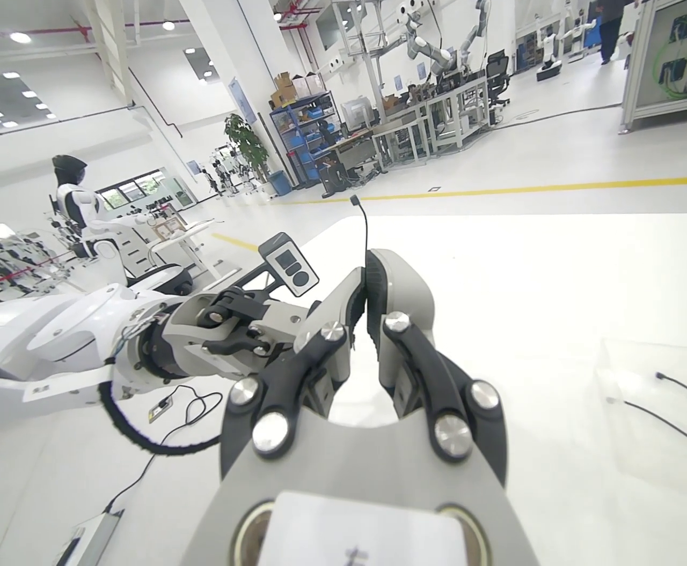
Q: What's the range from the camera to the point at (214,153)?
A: It's 5.68 m away.
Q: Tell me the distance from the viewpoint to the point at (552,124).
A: 3.09 m or so.
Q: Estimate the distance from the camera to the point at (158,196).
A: That's 5.47 m.
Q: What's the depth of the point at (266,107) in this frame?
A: Looks like 4.42 m.
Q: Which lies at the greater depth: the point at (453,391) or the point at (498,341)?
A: The point at (498,341) sits farther back.
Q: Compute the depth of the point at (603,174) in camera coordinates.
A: 1.77 m or so.
